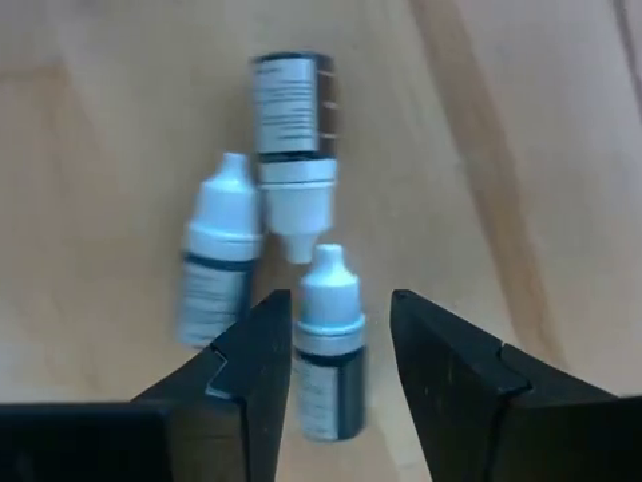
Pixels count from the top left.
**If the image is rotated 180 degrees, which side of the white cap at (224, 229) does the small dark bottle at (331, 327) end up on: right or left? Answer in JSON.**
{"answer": "left"}

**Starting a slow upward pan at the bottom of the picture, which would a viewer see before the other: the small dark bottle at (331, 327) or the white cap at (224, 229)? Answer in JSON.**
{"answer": "the small dark bottle"}

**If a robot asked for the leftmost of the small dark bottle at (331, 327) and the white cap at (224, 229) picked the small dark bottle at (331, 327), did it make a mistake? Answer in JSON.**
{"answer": "yes"}

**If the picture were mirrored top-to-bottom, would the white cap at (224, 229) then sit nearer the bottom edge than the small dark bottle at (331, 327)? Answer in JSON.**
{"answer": "yes"}

